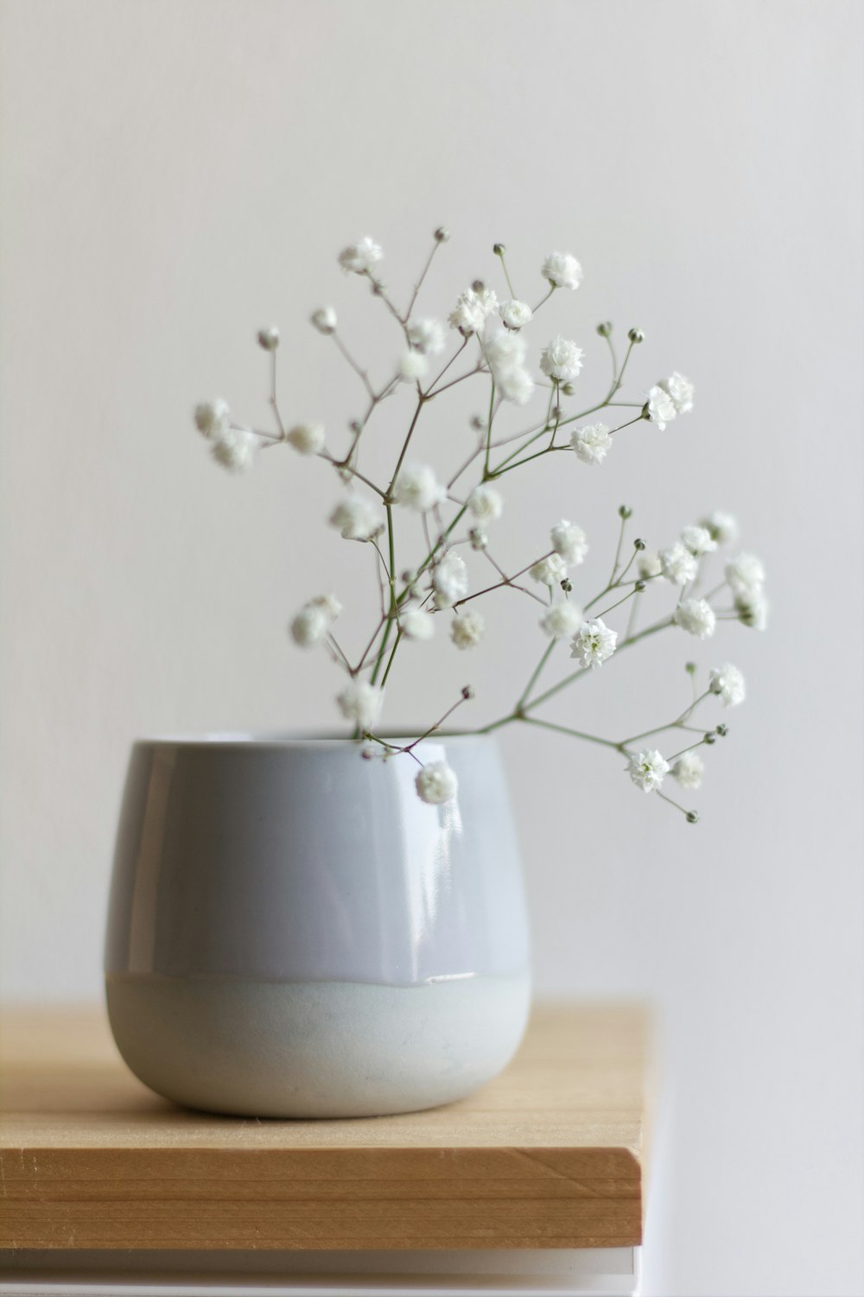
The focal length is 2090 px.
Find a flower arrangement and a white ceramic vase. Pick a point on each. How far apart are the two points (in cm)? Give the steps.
Flower arrangement: pixel (480, 509), depth ≈ 42.9 cm
White ceramic vase: pixel (315, 926), depth ≈ 44.2 cm
Offset across the image ≈ 9.4 cm
Depth offset = 44.2 - 42.9 = 1.3 cm
Distance = sqrt(offset across the image^2 + depth offset^2) = sqrt(9.4^2 + 1.3^2) = 9.5 cm
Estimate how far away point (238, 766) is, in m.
0.448
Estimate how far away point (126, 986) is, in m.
0.455
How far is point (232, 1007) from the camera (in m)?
0.440
